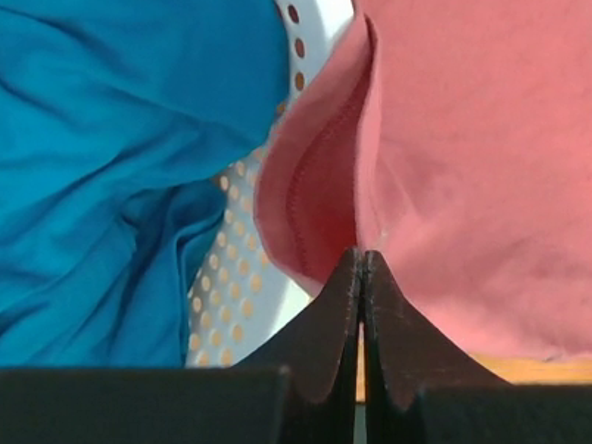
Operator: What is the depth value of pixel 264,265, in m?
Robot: 0.226 m
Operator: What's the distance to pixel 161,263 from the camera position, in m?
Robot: 0.248 m
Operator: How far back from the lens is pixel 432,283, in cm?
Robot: 35.0 cm
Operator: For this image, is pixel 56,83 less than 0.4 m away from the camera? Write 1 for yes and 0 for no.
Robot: 1
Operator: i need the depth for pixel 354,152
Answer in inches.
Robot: 7.2 in
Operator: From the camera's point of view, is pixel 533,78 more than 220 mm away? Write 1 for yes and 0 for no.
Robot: 1
